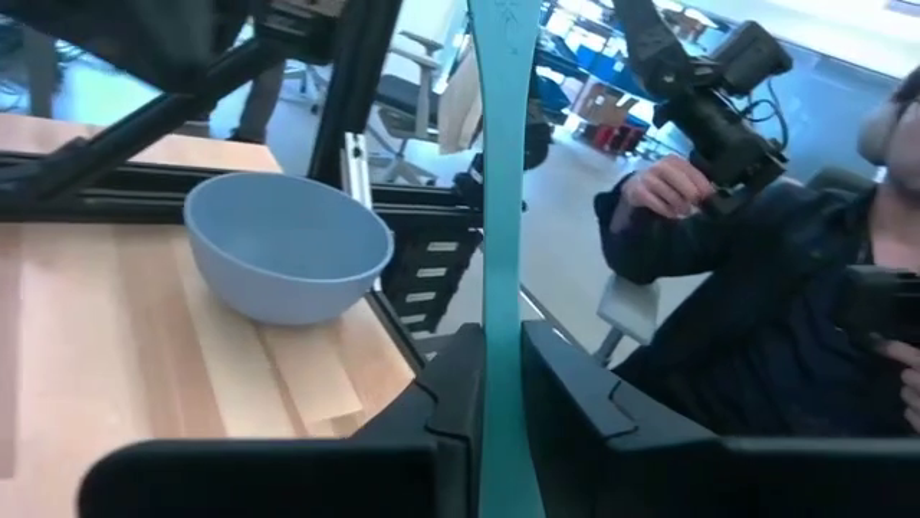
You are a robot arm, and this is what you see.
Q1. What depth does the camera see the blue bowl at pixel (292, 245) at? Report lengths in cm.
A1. 40.7 cm

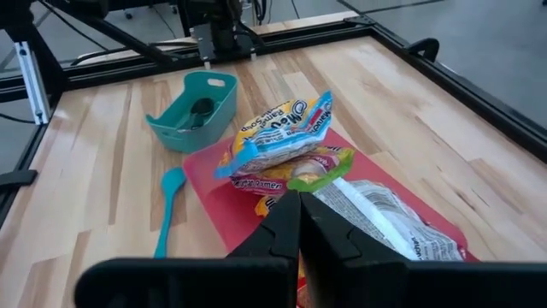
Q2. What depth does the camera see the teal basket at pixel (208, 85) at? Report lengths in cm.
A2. 50.4 cm

